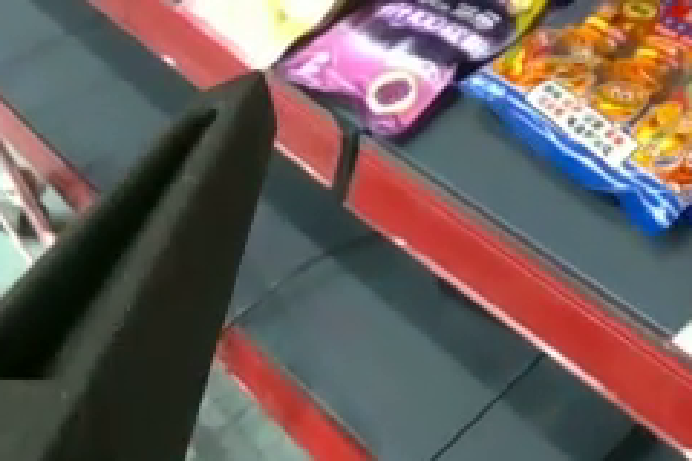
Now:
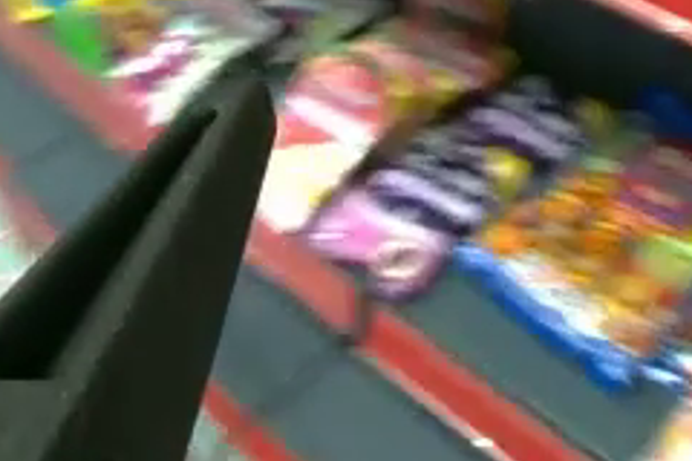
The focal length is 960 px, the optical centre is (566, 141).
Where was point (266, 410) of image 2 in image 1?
[252, 322]
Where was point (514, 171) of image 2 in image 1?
[534, 2]
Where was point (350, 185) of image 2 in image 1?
[337, 19]
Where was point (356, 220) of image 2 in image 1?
[340, 52]
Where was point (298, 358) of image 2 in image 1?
[287, 266]
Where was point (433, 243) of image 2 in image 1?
[433, 74]
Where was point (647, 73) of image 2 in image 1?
out of view
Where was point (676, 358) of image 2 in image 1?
out of view
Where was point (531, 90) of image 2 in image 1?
out of view
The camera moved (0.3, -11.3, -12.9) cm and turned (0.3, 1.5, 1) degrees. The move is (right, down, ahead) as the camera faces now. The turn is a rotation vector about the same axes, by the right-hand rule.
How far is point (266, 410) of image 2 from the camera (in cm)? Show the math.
In image 1: (252, 322)
Lens distortion: small
With the camera's turn undone = (252, 322) rotated by (-0.3, -1.5, -1) degrees = (227, 335)
Disparity in y = 335 - 410 = -75 px
Pixels from centre = 335 - 141 = 194 px
Depth = (focal length × move down - pixels from centre × move ahead) / disparity = (960 × (-11.3) - 194 × (-12.9)) / (-75) = (-10848 - (-2502.6)) / (-75) = -8345.4 / (-75) = 111.3 cm
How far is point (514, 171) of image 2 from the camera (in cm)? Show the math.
In image 1: (534, 2)
Lens distortion: small
With the camera's turn undone = (534, 2) rotated by (-0.3, -1.5, -1) degrees = (506, 8)
Disparity in y = 8 - 171 = -163 px
Pixels from centre = 8 - 141 = -133 px
Depth = (focal length × move down - pixels from centre × move ahead) / disparity = (960 × (-11.3) - (-133) × (-12.9)) / (-163) = (-10848 - 1715.7) / (-163) = -12563.7 / (-163) = 77.1 cm
